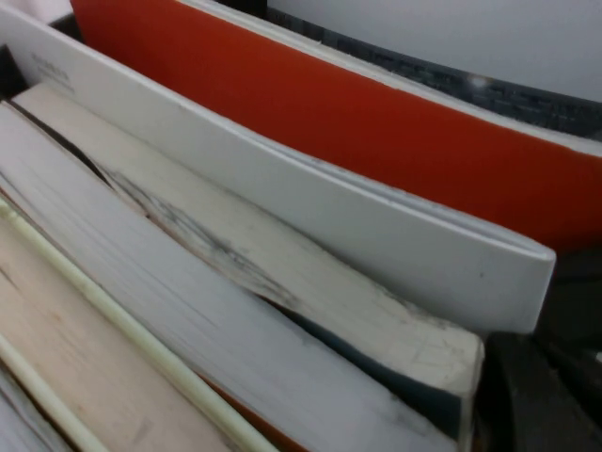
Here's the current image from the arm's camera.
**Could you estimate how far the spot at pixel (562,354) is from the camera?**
10.1 cm

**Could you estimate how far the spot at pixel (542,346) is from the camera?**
10.5 cm

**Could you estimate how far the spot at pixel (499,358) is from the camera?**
10.1 cm

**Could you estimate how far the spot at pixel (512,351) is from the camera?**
10.3 cm

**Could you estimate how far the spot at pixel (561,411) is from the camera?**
8.3 cm

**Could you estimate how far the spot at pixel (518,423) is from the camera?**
8.0 cm

